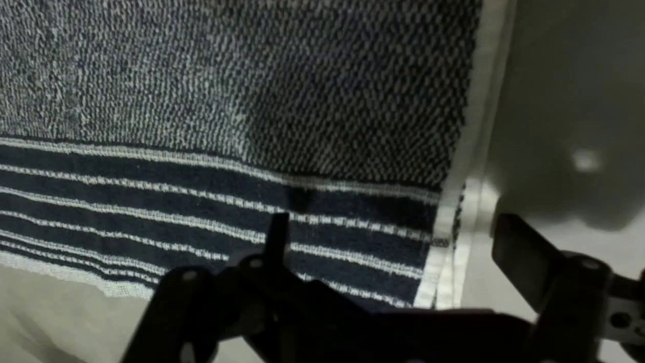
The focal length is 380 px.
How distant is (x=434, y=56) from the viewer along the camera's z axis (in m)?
0.127

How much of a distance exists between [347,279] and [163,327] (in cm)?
11.1

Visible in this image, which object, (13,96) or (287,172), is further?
(13,96)

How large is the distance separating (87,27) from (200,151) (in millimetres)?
76

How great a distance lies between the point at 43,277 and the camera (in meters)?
0.330

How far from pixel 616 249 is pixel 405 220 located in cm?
8.8

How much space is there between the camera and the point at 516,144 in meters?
0.152

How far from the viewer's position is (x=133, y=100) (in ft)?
0.609

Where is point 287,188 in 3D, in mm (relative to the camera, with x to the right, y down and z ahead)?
(-16, 3, 174)

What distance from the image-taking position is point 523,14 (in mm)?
132

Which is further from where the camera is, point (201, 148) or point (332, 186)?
point (201, 148)

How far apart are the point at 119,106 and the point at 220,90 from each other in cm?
6.4

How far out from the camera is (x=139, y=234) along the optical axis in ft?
0.759

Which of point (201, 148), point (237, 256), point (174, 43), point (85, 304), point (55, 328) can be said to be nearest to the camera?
point (174, 43)

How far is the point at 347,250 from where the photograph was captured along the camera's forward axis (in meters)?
0.178

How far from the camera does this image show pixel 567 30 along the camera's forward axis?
0.427 ft

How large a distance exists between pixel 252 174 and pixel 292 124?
0.036 m

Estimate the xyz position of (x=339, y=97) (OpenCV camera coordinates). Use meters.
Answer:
(0.006, -0.032, 0.144)

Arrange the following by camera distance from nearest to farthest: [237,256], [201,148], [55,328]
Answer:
[201,148]
[237,256]
[55,328]

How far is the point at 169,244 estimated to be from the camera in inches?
8.89

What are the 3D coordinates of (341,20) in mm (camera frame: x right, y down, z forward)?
(7, -57, 135)

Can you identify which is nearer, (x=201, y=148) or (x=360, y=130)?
(x=360, y=130)

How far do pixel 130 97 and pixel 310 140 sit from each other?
96 millimetres
